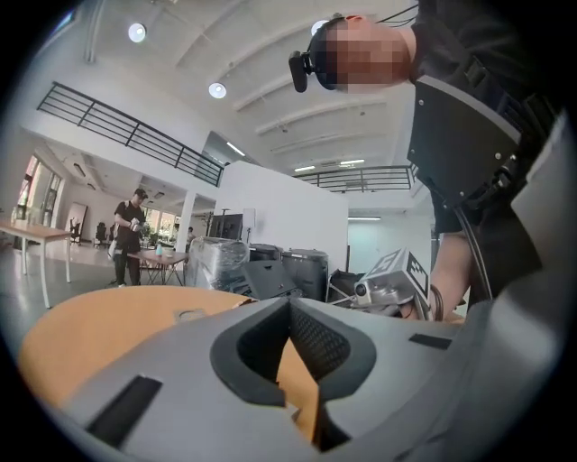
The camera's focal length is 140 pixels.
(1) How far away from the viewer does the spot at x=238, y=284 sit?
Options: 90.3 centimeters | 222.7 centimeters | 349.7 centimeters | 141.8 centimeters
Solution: 141.8 centimeters
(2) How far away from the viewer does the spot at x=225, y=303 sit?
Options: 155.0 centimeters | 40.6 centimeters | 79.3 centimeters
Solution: 79.3 centimeters
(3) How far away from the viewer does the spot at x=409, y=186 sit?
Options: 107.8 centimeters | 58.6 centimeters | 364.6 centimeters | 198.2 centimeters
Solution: 364.6 centimeters
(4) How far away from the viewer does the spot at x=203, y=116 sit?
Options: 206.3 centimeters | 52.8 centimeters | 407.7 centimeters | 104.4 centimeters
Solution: 407.7 centimeters
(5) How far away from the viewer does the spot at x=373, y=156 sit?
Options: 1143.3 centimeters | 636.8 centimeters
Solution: 636.8 centimeters
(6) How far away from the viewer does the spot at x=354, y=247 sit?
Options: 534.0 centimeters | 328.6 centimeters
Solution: 534.0 centimeters
